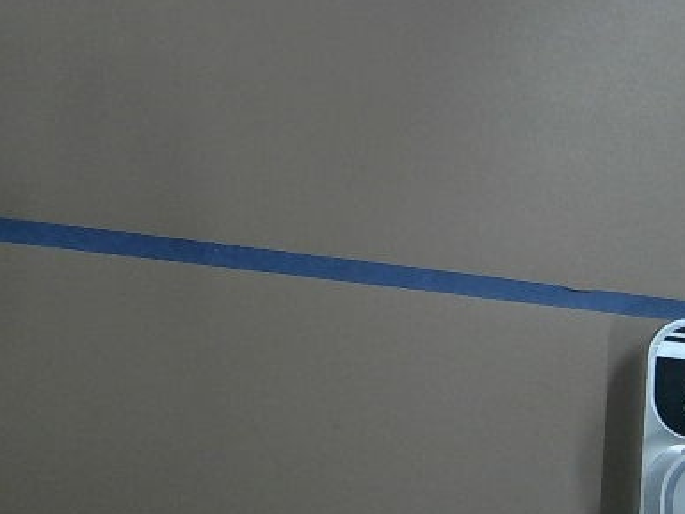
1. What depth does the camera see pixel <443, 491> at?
35.3 cm, roughly.
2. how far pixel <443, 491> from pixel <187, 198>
My estimate is 16.8 cm.
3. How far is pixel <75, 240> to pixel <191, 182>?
About 5.3 cm.
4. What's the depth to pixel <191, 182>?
Somewhere near 36.7 cm.
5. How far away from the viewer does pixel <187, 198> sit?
Around 36.6 cm.
